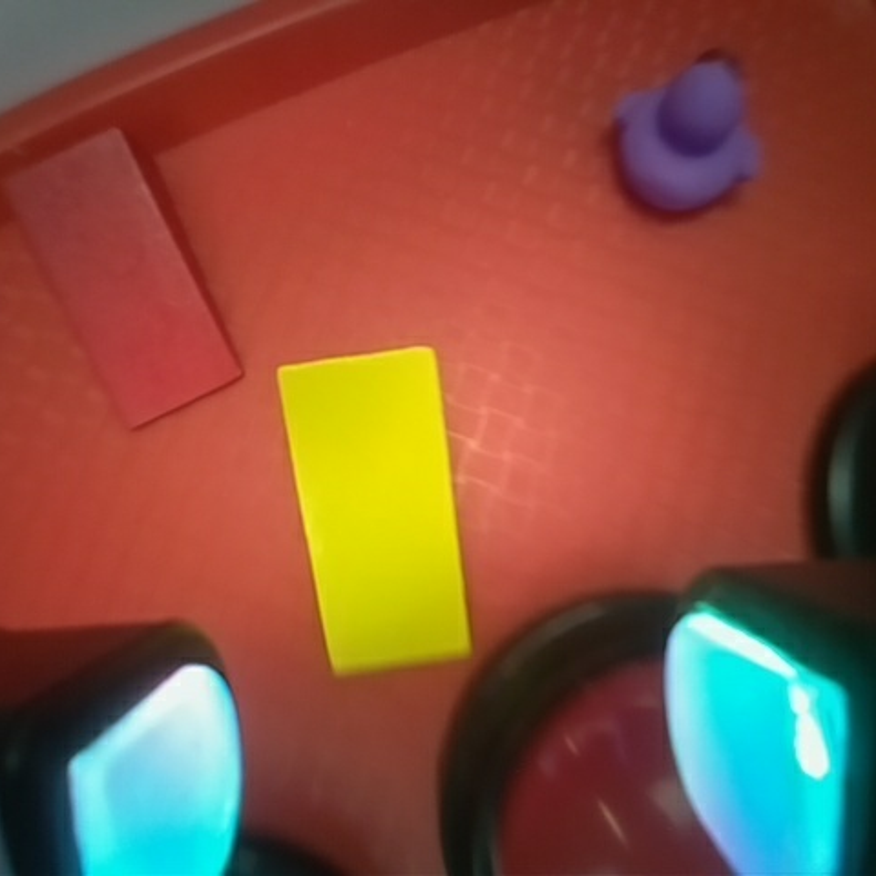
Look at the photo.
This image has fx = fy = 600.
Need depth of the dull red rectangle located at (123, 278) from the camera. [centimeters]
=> 13.3
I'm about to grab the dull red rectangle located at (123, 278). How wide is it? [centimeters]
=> 2.9
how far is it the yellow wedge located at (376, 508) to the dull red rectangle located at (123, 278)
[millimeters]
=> 79
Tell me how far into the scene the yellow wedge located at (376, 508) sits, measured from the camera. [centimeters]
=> 12.1
